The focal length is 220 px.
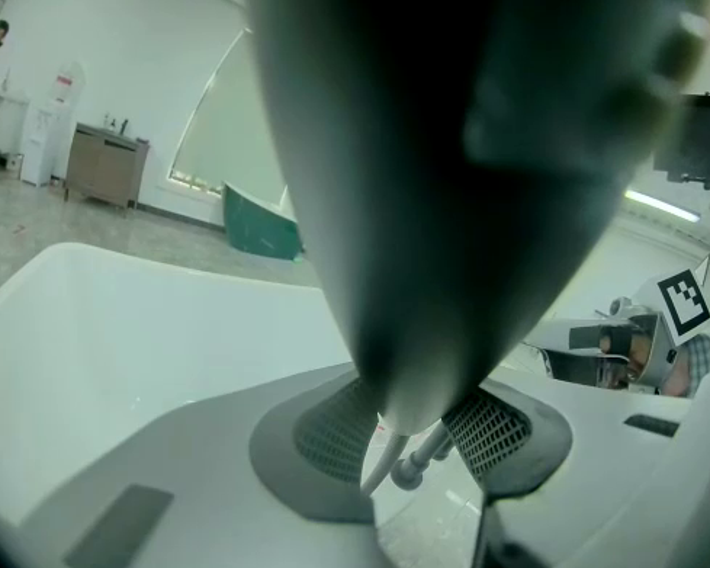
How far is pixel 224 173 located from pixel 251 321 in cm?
278.7

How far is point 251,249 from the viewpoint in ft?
8.565

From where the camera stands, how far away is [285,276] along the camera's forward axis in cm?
242.6

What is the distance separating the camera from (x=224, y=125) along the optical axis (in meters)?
2.249

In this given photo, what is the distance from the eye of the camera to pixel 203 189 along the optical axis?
2.532 m

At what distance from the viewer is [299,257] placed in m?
3.261

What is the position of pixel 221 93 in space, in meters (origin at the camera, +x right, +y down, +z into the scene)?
(-1.807, -2.240, 1.998)

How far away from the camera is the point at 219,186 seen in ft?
8.668

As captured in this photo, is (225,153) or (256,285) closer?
(256,285)

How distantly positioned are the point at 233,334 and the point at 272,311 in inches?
6.06

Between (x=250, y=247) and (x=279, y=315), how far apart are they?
2113 mm

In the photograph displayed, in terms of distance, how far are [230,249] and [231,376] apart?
82.76 inches

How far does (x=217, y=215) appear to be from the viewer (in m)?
2.712

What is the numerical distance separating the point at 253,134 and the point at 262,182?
0.676 metres

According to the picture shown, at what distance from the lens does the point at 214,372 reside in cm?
71.6

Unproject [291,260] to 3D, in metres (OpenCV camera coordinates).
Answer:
(-0.874, -0.302, 3.000)

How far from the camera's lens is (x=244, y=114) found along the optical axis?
2.287 metres

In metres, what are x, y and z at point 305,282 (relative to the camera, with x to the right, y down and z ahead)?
(-0.554, -0.011, 2.502)

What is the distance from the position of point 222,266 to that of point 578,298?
4893mm
